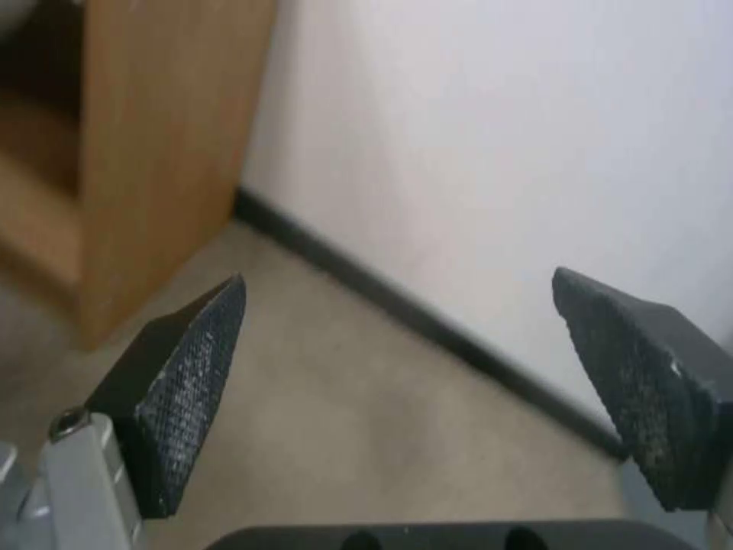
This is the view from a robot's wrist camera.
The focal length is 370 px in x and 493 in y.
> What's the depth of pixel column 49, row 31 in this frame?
61.5 cm
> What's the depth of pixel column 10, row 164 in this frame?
45.7 cm
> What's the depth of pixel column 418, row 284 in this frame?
69.2 cm
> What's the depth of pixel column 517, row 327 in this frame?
68.7 cm
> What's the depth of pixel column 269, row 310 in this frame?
59.0 cm
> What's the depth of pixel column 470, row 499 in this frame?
55.4 cm
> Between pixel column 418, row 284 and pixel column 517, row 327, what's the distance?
19.3 cm
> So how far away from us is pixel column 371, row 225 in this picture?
66.7 cm
